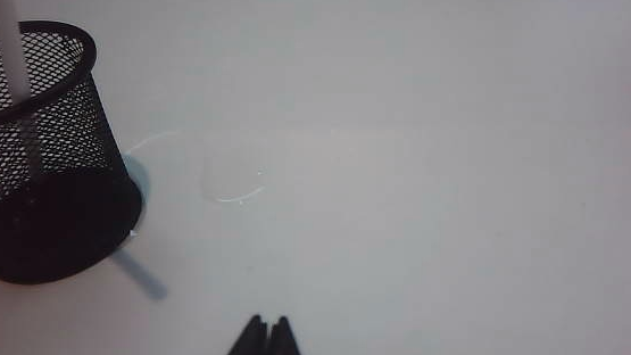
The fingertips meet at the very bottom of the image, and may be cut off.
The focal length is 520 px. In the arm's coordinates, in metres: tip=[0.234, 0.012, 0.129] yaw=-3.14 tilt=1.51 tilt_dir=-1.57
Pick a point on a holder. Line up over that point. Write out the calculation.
Holder: at (34, 162)
Where the gripper would land: below the picture
Gap right in the picture ≈ -0.125 m
Gap up in the picture ≈ 0.125 m
Picture right, in the arm's axes = (cos(yaw), sin(yaw)) = (cos(-3.14), sin(-3.14)) = (-1.000, -0.002)
Picture up, in the arm's axes = (-sin(yaw), cos(yaw)) = (0.002, -1.000)
Move = gap right · picture right + gap up · picture up = -0.125 · (-1.000, -0.002) + 0.125 · (0.002, -1.000) = (0.125, -0.125) m
Goal = tip + move = (0.234, 0.012) + (0.125, -0.125) = (0.359, -0.113) m
Length of the move = √(0.125² + (-0.125)²) = 0.177 m
Already lined up (within 0.02 m)? 0.177 ≥ 0.02, so no
